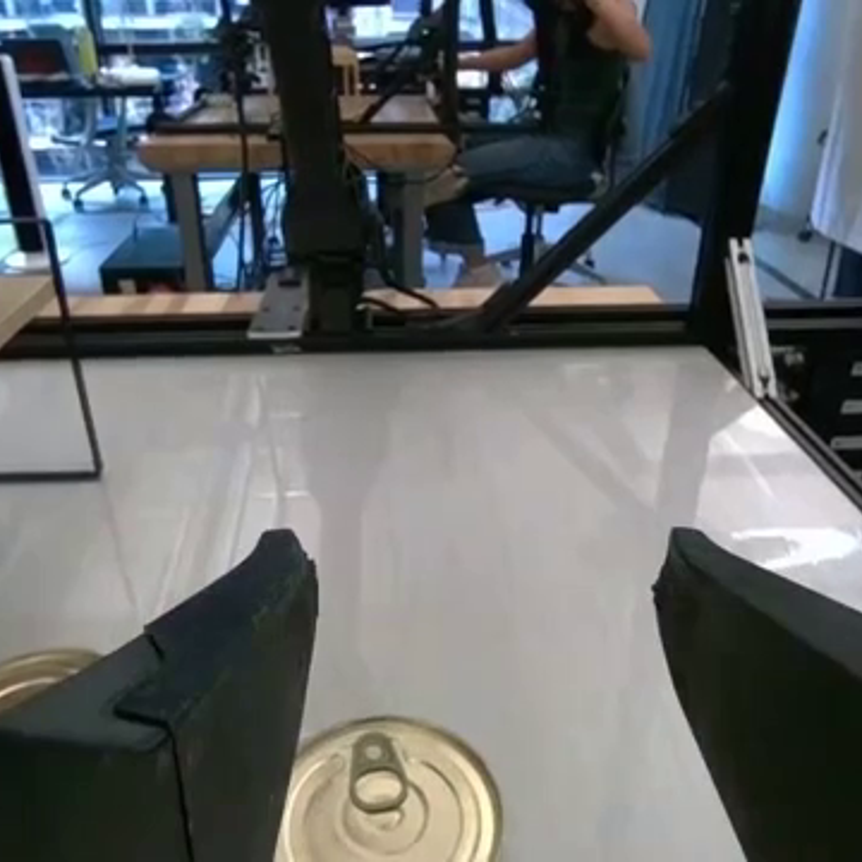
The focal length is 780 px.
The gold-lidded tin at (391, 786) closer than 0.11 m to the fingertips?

No

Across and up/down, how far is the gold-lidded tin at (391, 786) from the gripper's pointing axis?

Left 0.018 m and down 0.163 m

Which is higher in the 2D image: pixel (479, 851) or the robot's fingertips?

The robot's fingertips

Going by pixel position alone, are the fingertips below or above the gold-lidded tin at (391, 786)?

Above

